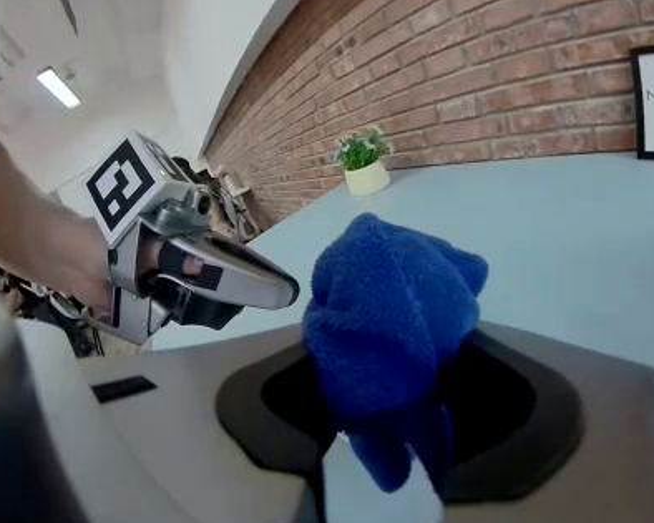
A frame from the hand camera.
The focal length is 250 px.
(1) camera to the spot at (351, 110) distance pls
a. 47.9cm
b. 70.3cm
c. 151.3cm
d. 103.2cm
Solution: b
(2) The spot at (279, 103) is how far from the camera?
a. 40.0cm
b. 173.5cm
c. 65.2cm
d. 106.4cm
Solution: d
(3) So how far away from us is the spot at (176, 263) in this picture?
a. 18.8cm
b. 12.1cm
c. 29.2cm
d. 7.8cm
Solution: a
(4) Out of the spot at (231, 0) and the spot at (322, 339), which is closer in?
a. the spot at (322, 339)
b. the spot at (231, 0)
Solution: a
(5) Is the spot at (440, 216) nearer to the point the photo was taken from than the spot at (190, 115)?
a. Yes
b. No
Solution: a
